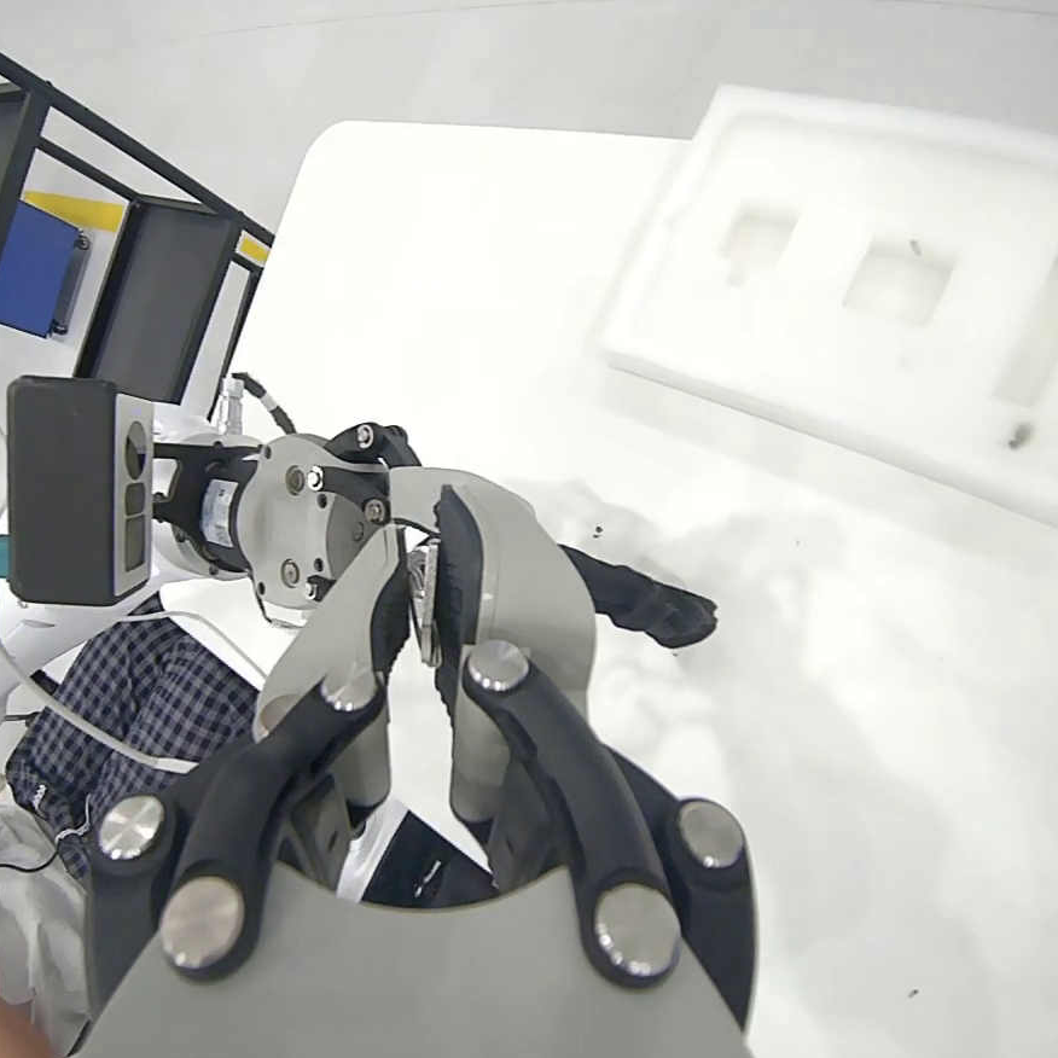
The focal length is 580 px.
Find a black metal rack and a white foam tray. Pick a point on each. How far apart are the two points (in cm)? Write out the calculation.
Black metal rack: pixel (146, 349), depth: about 113.7 cm
White foam tray: pixel (972, 304), depth: about 32.0 cm
Offset in the image plane: about 93.6 cm
Depth offset = 113.7 - 32.0 = 81.7 cm
Total distance = sqrt(offset in the image plane^2 + depth offset^2) = sqrt(93.6^2 + 81.7^2) = 124.2 cm
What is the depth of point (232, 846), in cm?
6.5
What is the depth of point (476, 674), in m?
0.087
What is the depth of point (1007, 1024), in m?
0.298
